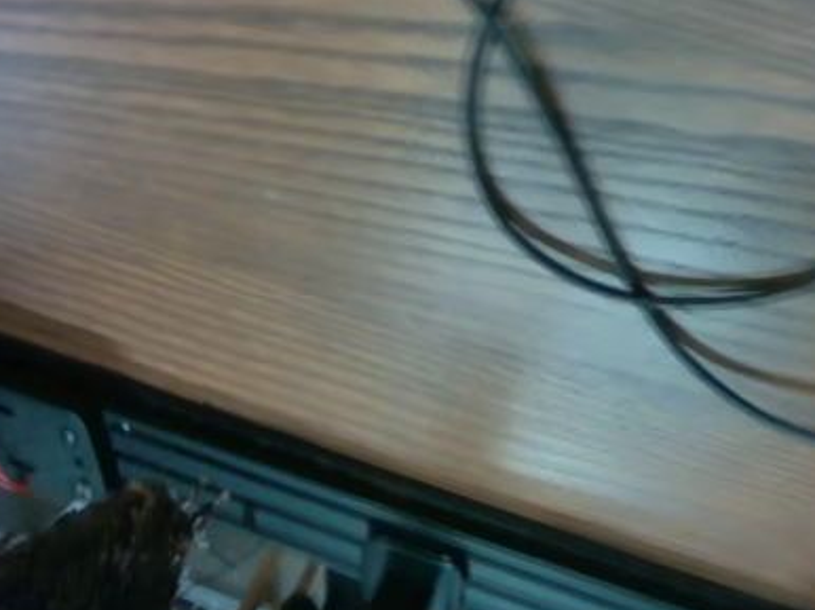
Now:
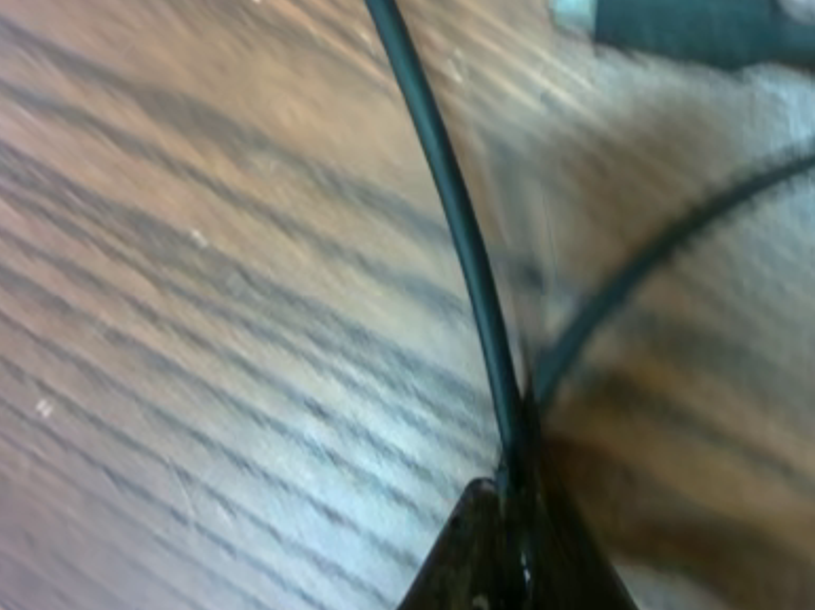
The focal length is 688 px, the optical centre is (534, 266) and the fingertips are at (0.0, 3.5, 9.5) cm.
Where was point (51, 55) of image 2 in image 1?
[173, 13]
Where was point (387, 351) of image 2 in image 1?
[407, 99]
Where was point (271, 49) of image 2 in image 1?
out of view
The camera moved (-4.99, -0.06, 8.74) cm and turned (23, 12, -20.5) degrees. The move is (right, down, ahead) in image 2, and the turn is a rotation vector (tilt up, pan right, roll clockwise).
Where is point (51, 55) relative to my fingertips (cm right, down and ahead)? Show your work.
Same point in image 1: (173, 13)
Lens distortion: small
With the camera's turn undone = (173, 13) rotated by (-23, -12, 20.5) degrees = (88, 146)
Parallax in y = 146 − 55 = 91 px
Pixels from centre = 146 − 266 = -120 px
Depth = (focal length × move down − pixels from centre × move ahead) ÷ parallax = (688 × (-0.06) − (-120) × 8.74) ÷ 91 = (-41.28 − (-1048.8)) ÷ 91 = 1007.52 ÷ 91 = 11.1 cm
Right of the camera = (x − centre x) × depth ÷ focal length = (51 − 534) × 11.1 ÷ 688 = -7.8 cm
Down from the camera = (y − centre y) × depth ÷ focal length = (55 − 266) × 11.1 ÷ 688 = -3.4 cm
From the fingertips = (right, down, depth) − fingertips = (-7.8, -3.4, 11.1) − (0.0, 3.5, 9.5) = (-7.8, -6.9, 1.6) cm
If I closed now, would that point be between the fingertips? no
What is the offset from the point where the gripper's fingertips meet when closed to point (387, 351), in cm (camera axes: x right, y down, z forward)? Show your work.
Same point in image 1: (407, 99)
Lens distortion: small
With the camera's turn undone = (407, 99) rotated by (-23, -12, 20.5) degrees = (277, 311)
Parallax in x = 277 − 387 = -110 px
Pixels from centre = 277 − 534 = -257 px
Depth = (focal length × move right − pixels from centre × move ahead) ÷ parallax = (688 × (-4.99) − (-257) × 8.74) ÷ (-110) = (-3433.12 − (-2246.18)) ÷ (-110) = -1186.94 ÷ (-110) = 10.8 cm
Right of the camera = (x − centre x) × depth ÷ focal length = (387 − 534) × 10.8 ÷ 688 = -2.3 cm
Down from the camera = (y − centre y) × depth ÷ focal length = (351 − 266) × 10.8 ÷ 688 = 1.3 cm
From the fingertips = (right, down, depth) − fingertips = (-2.3, 1.3, 10.8) − (0.0, 3.5, 9.5) = (-2.3, -2.2, 1.3) cm
If I closed now, would that point be between the fingertips? no
